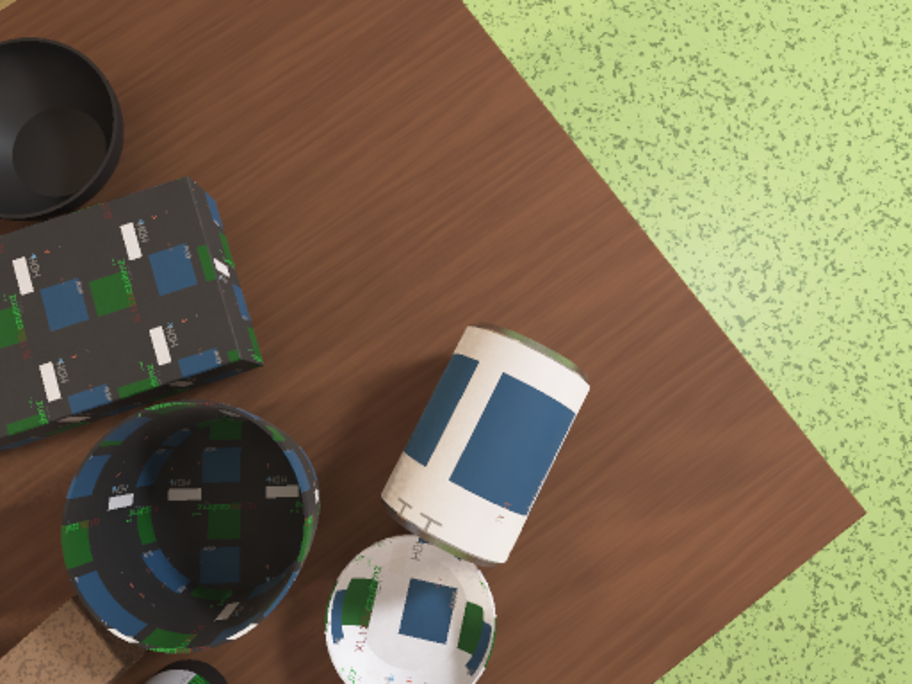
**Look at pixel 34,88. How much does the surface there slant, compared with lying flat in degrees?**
44

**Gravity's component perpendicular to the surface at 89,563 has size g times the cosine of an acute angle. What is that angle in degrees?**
85

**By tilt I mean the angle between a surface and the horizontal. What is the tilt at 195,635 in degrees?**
85

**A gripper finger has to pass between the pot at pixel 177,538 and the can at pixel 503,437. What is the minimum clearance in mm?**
34

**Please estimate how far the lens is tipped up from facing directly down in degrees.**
7

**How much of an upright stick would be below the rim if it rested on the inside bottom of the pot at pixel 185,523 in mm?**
66

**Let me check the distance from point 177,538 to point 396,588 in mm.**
131

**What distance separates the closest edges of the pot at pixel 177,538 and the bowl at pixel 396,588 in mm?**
21

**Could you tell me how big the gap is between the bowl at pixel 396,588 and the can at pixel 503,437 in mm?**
4

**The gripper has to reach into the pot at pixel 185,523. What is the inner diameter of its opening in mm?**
114

